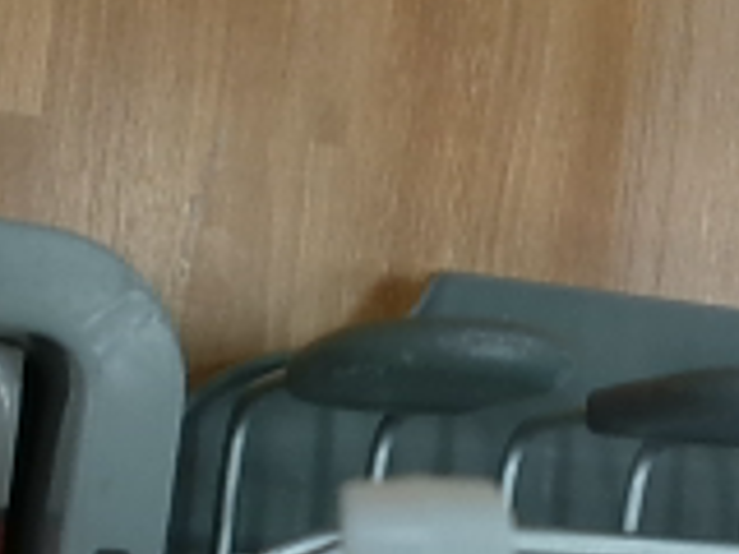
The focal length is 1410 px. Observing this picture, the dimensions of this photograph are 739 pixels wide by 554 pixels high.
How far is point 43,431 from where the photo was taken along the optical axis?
0.24 m

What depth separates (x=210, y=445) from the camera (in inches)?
12.03

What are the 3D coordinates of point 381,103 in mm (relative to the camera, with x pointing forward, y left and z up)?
(351, -3, 42)

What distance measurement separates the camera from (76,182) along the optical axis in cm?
32.7

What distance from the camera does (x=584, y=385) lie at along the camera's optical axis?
34.5 cm

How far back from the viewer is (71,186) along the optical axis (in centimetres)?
32.6

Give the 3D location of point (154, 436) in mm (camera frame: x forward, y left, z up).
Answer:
(212, 33, -24)

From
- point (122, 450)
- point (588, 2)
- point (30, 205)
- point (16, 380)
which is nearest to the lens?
point (122, 450)

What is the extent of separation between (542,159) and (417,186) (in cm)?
3.5

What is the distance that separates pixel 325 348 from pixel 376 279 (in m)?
0.13

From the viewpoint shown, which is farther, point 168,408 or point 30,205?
point 30,205

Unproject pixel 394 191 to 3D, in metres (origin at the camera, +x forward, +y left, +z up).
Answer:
(0.352, -0.006, 0.021)

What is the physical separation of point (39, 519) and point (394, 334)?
68 millimetres

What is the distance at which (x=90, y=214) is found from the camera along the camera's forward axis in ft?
1.07

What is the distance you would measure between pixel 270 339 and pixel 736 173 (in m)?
0.13

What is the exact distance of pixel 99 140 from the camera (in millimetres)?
329

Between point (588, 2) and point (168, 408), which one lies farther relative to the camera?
point (588, 2)

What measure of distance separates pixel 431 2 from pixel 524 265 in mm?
69

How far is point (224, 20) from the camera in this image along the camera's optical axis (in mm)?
339

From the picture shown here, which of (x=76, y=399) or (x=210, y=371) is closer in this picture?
(x=76, y=399)

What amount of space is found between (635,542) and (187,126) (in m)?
0.15

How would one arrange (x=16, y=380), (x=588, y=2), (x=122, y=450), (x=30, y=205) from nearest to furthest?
(x=122, y=450) → (x=16, y=380) → (x=30, y=205) → (x=588, y=2)

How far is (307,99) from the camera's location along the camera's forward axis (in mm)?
345
